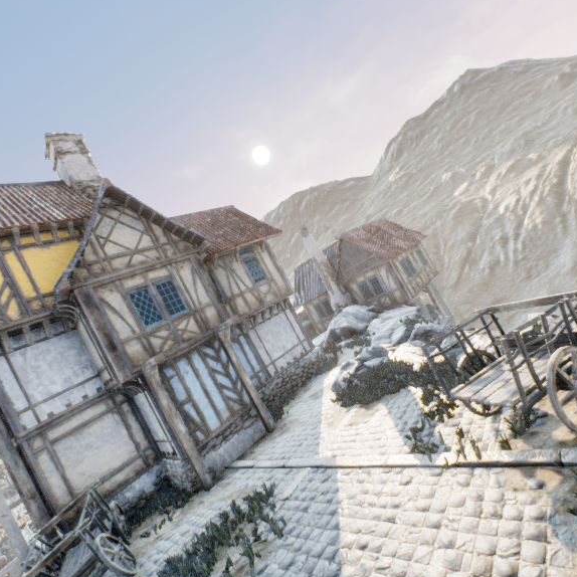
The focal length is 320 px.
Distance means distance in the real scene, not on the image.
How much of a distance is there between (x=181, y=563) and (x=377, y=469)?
4.14 meters

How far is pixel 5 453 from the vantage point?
30.8 feet

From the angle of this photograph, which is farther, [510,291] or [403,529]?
[510,291]

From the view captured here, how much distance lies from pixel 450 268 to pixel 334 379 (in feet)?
130

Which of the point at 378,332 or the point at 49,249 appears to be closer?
the point at 49,249

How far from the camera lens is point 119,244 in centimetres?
1082

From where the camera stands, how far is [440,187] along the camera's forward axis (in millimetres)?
71515

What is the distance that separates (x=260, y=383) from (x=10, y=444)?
801 centimetres

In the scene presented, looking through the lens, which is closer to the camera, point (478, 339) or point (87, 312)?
point (478, 339)

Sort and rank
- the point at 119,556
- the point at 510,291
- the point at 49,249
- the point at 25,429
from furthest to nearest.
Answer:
1. the point at 510,291
2. the point at 49,249
3. the point at 25,429
4. the point at 119,556

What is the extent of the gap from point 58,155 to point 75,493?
12.8 metres

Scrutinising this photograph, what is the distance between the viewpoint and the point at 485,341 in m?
8.20

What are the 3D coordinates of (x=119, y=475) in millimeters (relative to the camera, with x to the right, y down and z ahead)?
(-5374, 5976, 10592)

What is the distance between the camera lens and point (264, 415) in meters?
11.3

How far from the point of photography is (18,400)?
980 cm

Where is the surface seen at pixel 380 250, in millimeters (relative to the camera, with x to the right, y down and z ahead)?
(6042, -2457, 20735)

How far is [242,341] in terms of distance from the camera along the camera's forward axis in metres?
14.2

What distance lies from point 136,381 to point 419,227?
60814 millimetres

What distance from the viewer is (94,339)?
32.0 ft

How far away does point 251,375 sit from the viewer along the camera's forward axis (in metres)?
13.8

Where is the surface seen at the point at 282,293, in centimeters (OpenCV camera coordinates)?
(-24, 22, 1562)

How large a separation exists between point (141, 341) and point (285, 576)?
739 cm

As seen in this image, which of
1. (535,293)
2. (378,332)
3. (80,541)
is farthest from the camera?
(535,293)
